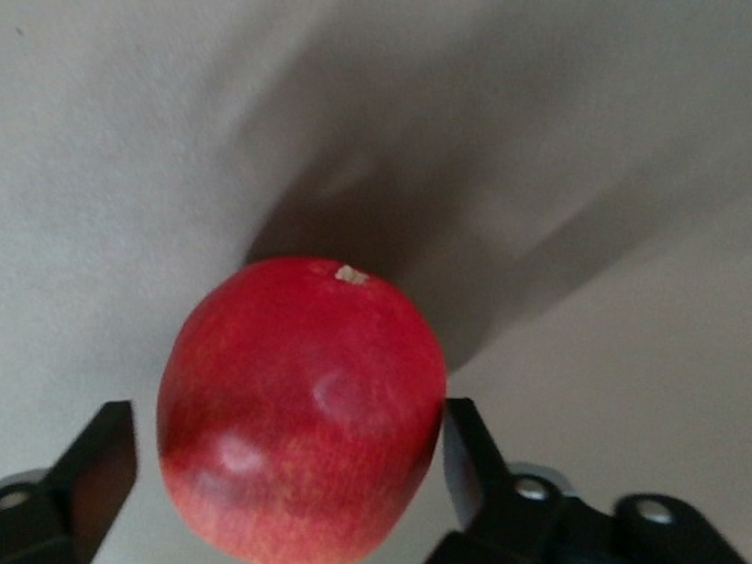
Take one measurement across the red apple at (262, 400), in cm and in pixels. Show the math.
Actual span ≈ 6.5 cm
Edges: (166, 365), (427, 460)
Apparent span = sqrt((427 - 166)^2 + (460 - 365)^2) = 278 px
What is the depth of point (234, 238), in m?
0.175
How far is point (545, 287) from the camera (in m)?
0.171
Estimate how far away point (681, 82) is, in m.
0.141
